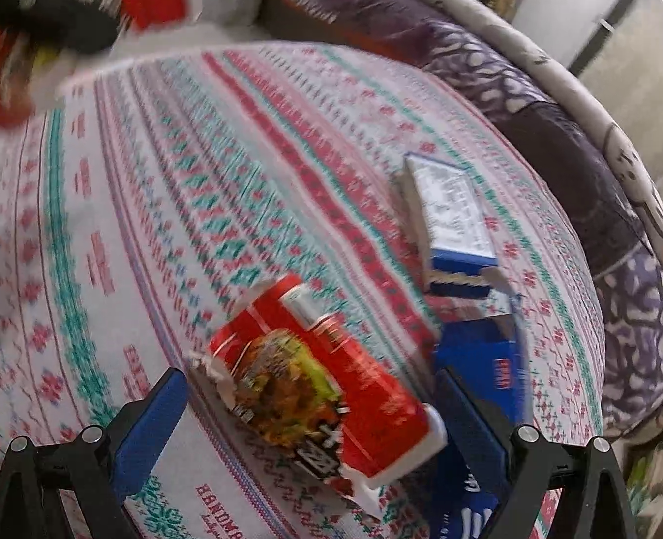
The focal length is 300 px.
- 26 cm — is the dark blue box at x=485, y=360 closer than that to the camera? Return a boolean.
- True
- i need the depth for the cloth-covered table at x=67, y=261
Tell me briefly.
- About 13.4 cm from the camera.
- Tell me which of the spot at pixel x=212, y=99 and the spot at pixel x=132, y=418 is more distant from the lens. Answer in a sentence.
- The spot at pixel x=212, y=99, it's more distant.
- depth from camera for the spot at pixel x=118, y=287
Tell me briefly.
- About 14.0 cm.
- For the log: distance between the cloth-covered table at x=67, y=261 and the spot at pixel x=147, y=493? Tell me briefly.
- About 14.2 cm apart.
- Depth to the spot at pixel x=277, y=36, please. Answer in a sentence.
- I'd estimate 88.2 cm.
